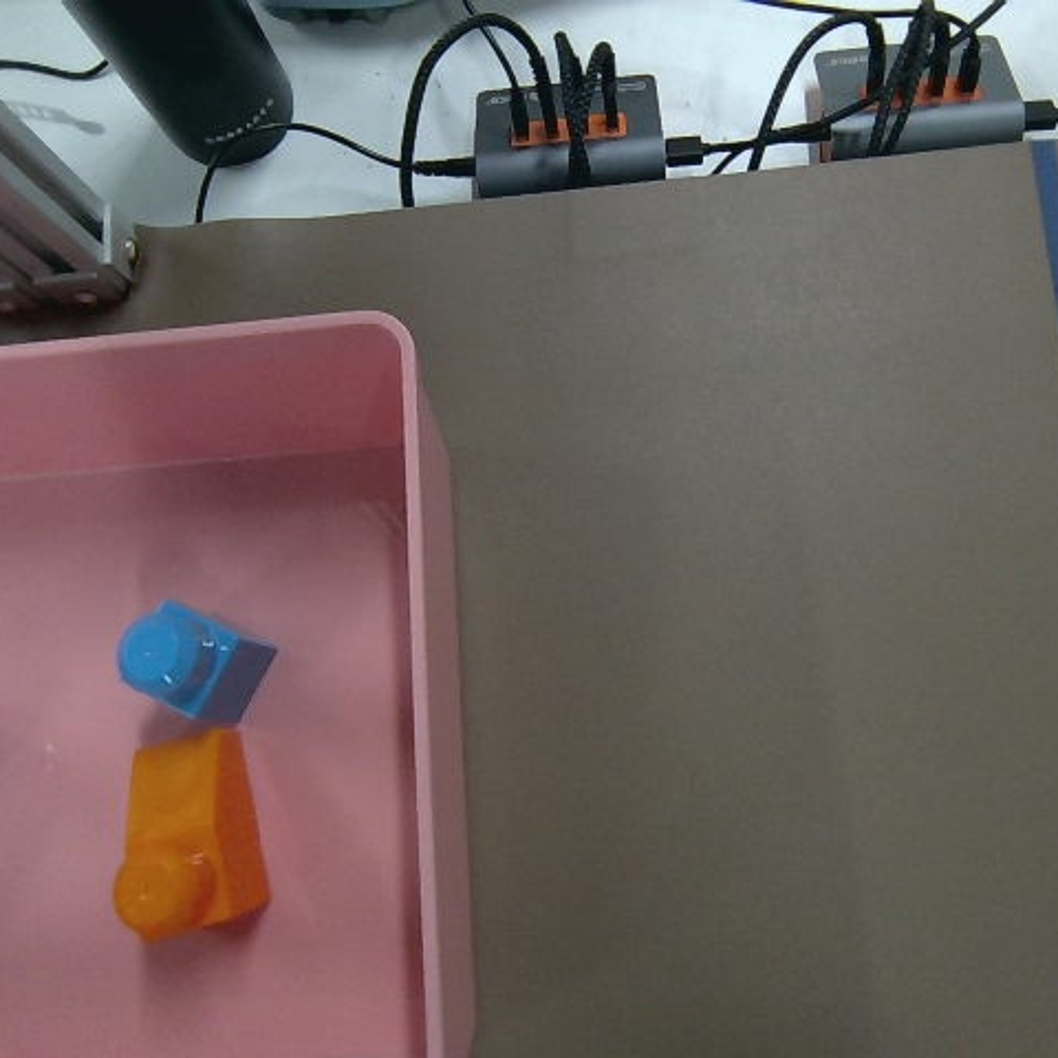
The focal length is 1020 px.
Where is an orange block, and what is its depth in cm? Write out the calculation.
Position in the image: (190, 871)
Edge pixels: (127, 845), (254, 820)
Span in pixels = √((254 − 127)² + (845 − 820)²) = 129 px
Physical span ≈ 4.4 cm
Depth = focal length × physical span ÷ span in pixels = 1020 × 4.4 ÷ 129 = 34.8 cm
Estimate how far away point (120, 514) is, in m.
0.401
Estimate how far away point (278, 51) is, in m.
0.570
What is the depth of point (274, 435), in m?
0.383
